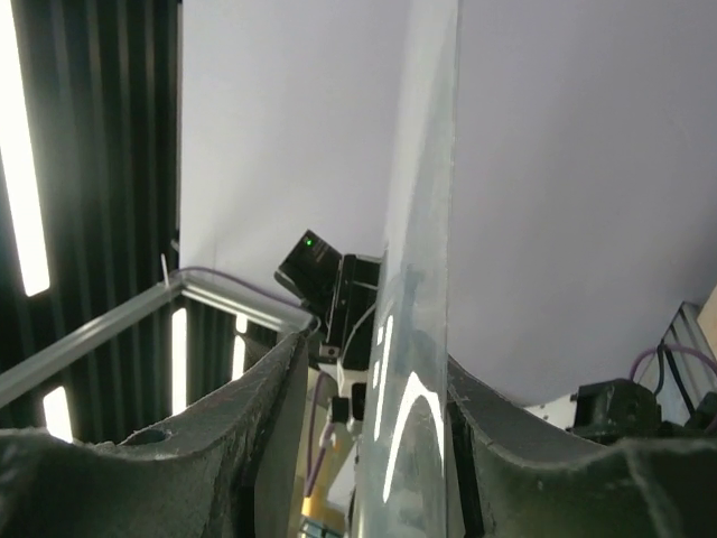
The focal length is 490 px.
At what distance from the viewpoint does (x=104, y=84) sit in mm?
2069

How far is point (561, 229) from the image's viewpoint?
29.19 inches

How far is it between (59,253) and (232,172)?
5.585 feet

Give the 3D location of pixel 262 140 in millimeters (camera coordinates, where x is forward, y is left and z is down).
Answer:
(871, 171, -229)

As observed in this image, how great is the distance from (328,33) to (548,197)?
16.68 inches

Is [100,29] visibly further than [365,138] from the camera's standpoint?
Yes

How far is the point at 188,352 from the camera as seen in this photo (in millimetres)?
3549

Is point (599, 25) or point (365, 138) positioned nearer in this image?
point (599, 25)

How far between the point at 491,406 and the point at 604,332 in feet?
2.61

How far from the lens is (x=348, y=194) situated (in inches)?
33.42

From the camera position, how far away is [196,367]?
3700 mm

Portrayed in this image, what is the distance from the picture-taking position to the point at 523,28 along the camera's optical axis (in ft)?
2.15

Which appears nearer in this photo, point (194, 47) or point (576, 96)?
point (576, 96)

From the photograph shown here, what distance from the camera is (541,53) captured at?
2.167ft

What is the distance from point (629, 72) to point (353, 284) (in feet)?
1.65

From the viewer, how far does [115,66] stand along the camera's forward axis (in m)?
2.08

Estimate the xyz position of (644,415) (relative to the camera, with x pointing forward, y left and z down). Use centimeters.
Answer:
(47.1, -28.6, 14.6)

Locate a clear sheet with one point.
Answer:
(417, 223)
